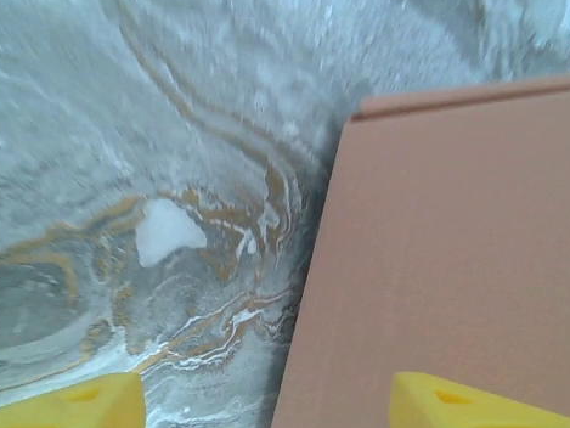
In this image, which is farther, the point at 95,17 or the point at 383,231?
the point at 383,231

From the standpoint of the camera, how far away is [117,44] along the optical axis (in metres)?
0.127

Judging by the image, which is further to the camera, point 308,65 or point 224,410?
point 308,65

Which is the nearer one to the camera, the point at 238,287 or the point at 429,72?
the point at 238,287

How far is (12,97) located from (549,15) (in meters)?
0.302

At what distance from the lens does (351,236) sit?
0.152 metres

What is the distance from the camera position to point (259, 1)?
157 mm

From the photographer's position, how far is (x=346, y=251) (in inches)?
5.94

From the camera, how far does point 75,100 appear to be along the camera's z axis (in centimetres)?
11.9

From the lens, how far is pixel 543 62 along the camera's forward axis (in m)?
0.286

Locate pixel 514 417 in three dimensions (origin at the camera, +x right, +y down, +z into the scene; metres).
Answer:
(0.034, 0.030, 0.072)

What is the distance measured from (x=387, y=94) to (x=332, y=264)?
8.2 cm

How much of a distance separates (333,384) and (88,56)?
11.2 cm

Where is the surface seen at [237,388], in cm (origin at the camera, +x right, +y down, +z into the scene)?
(-1.5, 5.4, 14.7)

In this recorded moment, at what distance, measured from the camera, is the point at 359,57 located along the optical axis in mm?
186

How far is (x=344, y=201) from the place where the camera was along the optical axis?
6.25 inches

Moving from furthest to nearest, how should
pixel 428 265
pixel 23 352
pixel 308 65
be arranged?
pixel 308 65
pixel 428 265
pixel 23 352

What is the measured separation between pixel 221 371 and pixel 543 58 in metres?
0.262

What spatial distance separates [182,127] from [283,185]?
4.0cm

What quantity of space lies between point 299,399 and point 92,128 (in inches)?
3.83

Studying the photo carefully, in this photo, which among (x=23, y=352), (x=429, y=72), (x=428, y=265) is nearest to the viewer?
(x=23, y=352)

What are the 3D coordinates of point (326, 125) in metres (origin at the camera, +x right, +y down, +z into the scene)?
(0.015, -0.032, 0.174)

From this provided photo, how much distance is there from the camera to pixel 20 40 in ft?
0.366
